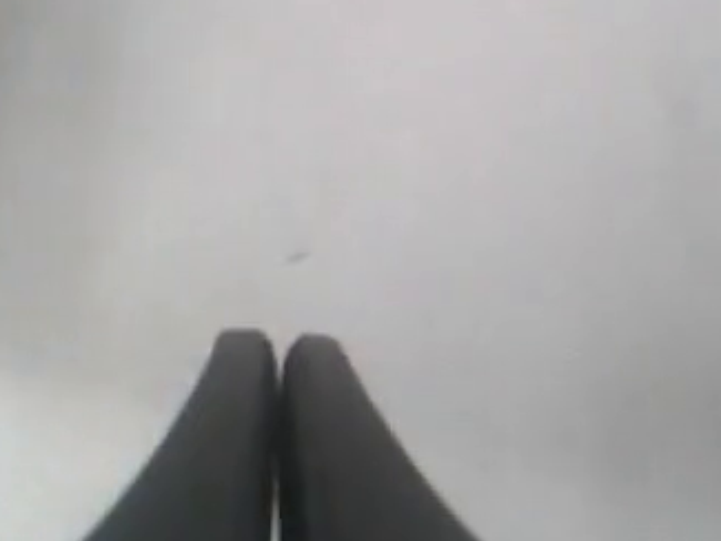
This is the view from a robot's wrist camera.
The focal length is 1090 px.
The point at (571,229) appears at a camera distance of 35.1 cm.
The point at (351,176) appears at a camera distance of 33.8 cm.
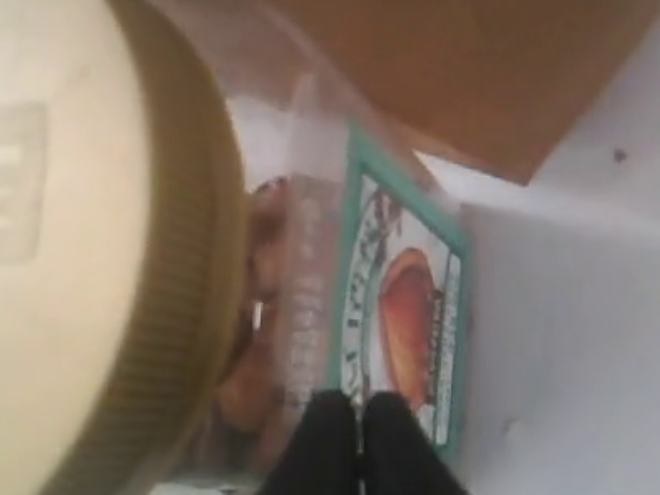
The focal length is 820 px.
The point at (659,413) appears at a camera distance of 20.9 cm.
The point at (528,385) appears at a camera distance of 22.1 cm.
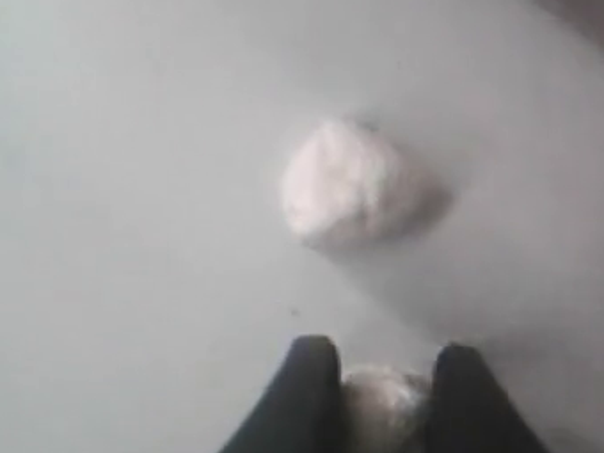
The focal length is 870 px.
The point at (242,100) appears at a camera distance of 13.1 cm.
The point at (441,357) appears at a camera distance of 12.4 cm.
